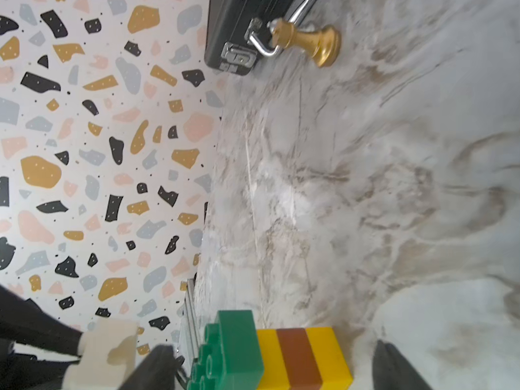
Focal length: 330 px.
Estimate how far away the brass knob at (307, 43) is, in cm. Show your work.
Real span ≈ 4.9 cm
Opposite edges: (272, 39), (339, 47)
Apparent span = √((339 - 272)² + (47 - 39)²) = 67 px
Distance from the camera = focal length × real span / apparent span = 330 × 4.9 / 67 = 24.1 cm
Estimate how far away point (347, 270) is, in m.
0.20
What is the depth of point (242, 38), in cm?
38.2
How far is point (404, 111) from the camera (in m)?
0.17
